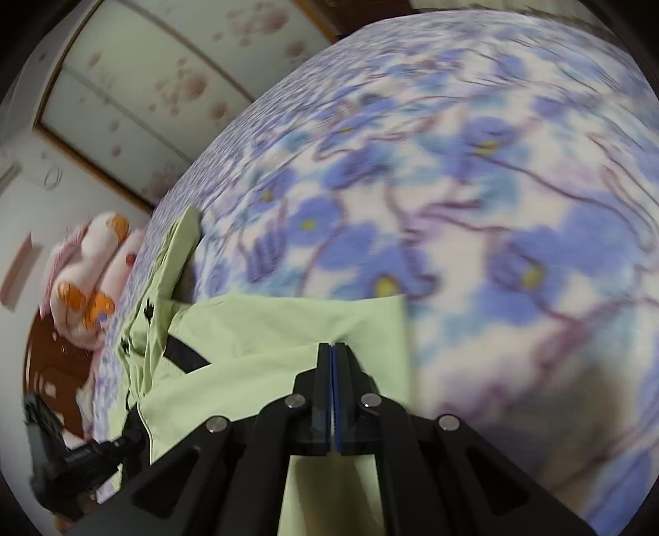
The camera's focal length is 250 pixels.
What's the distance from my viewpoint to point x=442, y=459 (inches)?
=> 2.1 in
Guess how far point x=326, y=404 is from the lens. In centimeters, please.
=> 7.8 cm
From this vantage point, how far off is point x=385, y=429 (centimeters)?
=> 6.3 cm
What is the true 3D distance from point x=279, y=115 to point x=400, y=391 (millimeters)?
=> 522 mm
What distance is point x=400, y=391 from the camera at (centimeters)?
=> 8.9 cm
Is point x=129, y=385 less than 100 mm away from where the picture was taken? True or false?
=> False
